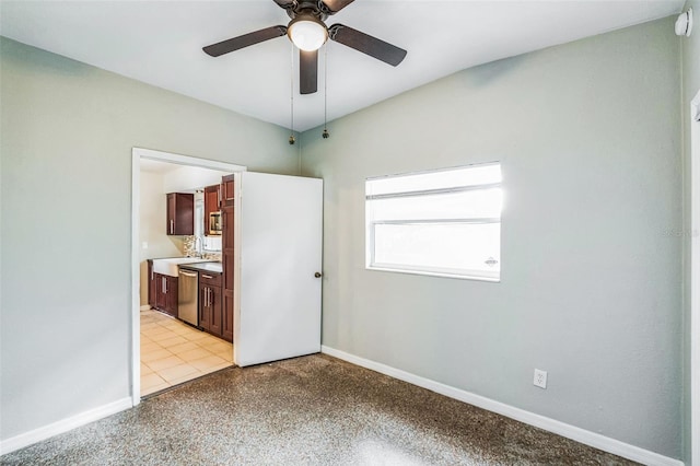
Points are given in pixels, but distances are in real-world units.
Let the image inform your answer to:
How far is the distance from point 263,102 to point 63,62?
141 centimetres

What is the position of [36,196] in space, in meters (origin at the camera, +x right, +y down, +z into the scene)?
(-2.07, -0.24, 2.05)

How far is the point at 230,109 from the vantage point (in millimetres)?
3104

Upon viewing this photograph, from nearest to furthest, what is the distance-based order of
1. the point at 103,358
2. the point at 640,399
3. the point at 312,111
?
the point at 640,399 → the point at 103,358 → the point at 312,111

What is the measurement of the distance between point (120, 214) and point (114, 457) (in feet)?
5.31

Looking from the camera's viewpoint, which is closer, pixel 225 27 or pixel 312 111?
pixel 225 27

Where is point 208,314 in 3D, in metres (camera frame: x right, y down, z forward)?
(-1.87, 1.07, 4.09)

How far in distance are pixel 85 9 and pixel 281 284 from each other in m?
2.49

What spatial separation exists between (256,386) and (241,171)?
205 centimetres

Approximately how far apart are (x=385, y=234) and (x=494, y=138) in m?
1.31

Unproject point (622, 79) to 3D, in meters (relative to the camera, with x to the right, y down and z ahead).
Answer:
(1.64, -0.92, 1.86)

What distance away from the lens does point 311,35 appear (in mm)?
1505

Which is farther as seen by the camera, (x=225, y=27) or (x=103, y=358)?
(x=103, y=358)

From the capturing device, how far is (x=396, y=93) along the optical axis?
2.83m

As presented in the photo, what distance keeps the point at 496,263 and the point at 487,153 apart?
84 cm

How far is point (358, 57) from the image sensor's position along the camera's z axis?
7.27 feet

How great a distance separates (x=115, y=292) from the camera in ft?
7.77

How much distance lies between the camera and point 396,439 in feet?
6.63

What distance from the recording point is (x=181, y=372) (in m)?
2.97

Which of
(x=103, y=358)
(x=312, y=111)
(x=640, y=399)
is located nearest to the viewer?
(x=640, y=399)

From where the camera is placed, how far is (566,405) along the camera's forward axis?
6.64 feet

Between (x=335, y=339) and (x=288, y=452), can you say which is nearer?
(x=288, y=452)

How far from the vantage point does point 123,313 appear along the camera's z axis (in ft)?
7.86
